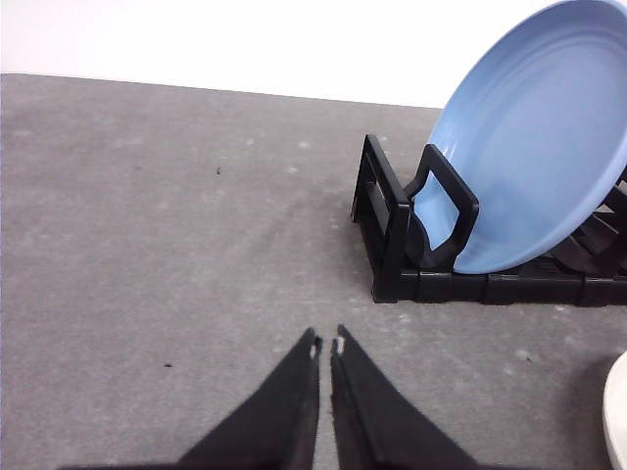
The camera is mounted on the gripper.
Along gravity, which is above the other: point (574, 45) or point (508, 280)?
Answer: Point (574, 45) is higher.
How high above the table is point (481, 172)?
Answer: It's 0.066 metres up.
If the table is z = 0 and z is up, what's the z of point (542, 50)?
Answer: Its height is 0.159 metres.
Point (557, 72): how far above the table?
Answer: It's 0.149 metres up.
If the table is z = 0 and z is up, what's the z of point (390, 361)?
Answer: Its height is 0.000 metres.
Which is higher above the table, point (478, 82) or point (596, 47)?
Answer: It's point (596, 47).
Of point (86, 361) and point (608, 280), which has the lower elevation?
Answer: Point (86, 361) is lower.
